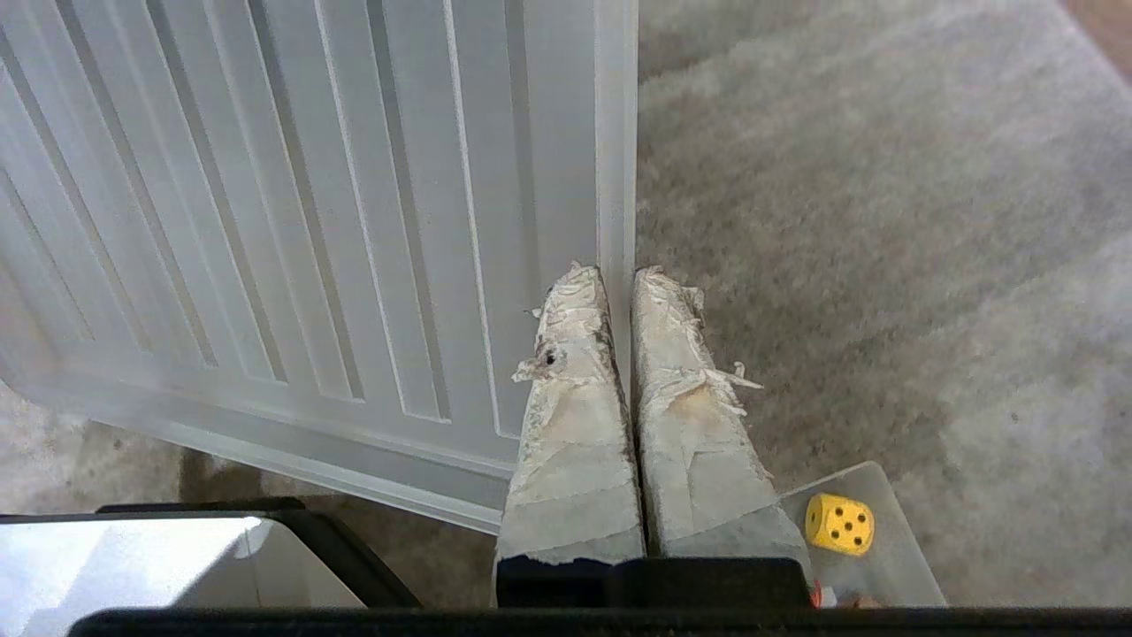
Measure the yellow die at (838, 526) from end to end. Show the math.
Physical size ≈ 5.1 cm
Edge pixels: (833, 550), (846, 498)
Size in the image = √((846 − 833)² + (550 − 498)²) = 54 px
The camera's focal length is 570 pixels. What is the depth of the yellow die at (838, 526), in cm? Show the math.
Distance from the camera = focal length × physical size ÷ size in the image = 570 × 5.1 ÷ 54 = 53.8 cm
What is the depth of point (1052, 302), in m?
0.66
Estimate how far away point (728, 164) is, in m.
0.72
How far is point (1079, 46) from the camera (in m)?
0.75
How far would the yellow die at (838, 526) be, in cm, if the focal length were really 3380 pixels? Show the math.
Distance from the camera = focal length × physical size ÷ size in the image = 3380 × 5.1 ÷ 54 = 319.2 cm
